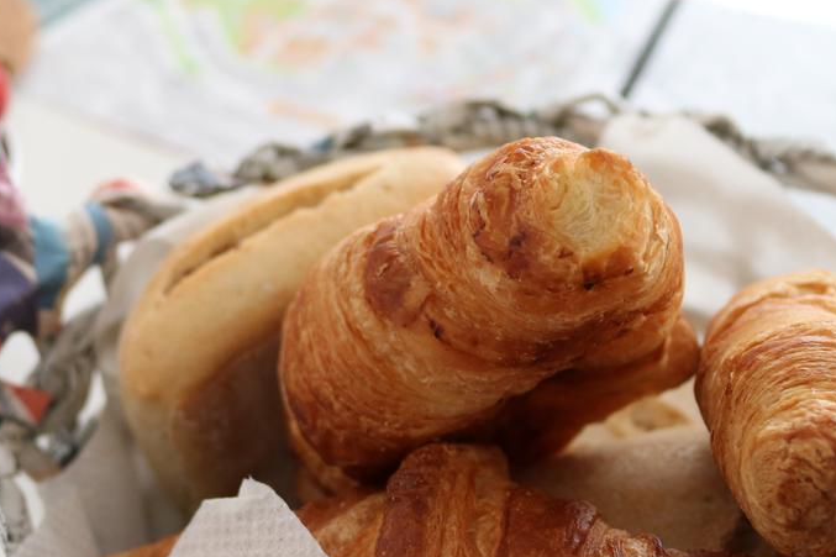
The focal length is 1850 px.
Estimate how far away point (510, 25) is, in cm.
70.7
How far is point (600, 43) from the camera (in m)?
0.692
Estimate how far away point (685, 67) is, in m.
0.675
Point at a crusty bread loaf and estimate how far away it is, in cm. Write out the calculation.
Location: (242, 315)
Edge pixels: (151, 463), (369, 153)
Apparent size = sqrt((369 - 151)^2 + (463 - 153)^2) = 379 px
Actual size ≈ 9.7 cm
Distance = focal length * actual size / apparent size = 1850 * 9.7 / 379 = 47.3 cm
